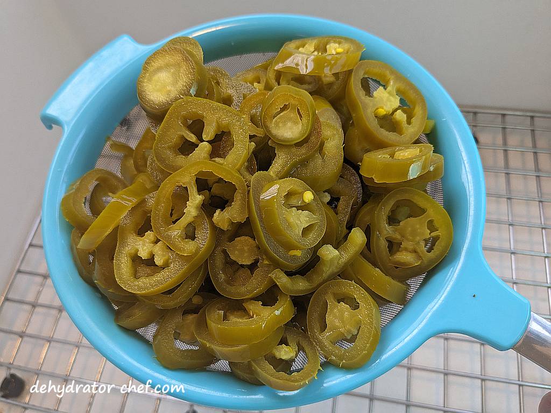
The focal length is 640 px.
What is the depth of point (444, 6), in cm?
28.1
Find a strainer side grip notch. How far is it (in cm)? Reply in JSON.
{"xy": [93, 79], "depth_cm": 24.0}
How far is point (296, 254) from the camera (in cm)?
19.2
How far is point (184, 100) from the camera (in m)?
0.202
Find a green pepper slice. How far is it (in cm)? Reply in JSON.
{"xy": [265, 235], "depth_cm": 19.2}
